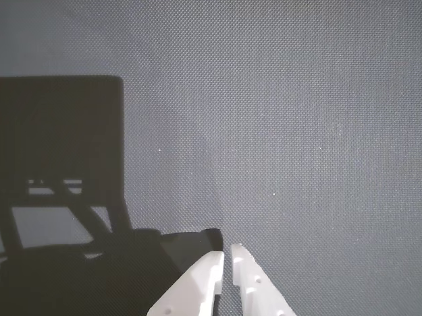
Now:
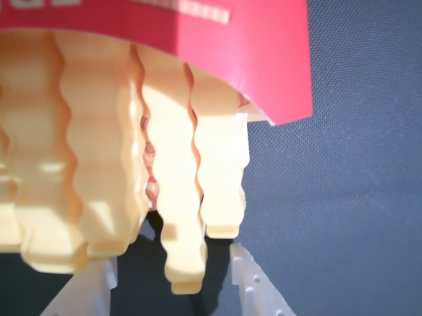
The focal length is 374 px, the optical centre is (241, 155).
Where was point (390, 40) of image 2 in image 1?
out of view
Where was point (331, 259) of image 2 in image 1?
[419, 39]
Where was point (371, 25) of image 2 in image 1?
out of view
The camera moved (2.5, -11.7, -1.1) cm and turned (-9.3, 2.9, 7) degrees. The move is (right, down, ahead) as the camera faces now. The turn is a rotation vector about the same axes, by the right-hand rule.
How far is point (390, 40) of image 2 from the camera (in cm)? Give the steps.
Same point in image 1: out of view, so can't triangulate
Estimated depth ≈ 12.0 cm
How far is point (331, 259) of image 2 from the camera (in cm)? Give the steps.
Same point in image 1: (419, 39)
Lens distortion: too large to triangulate
Estimated depth ≈ 13.4 cm
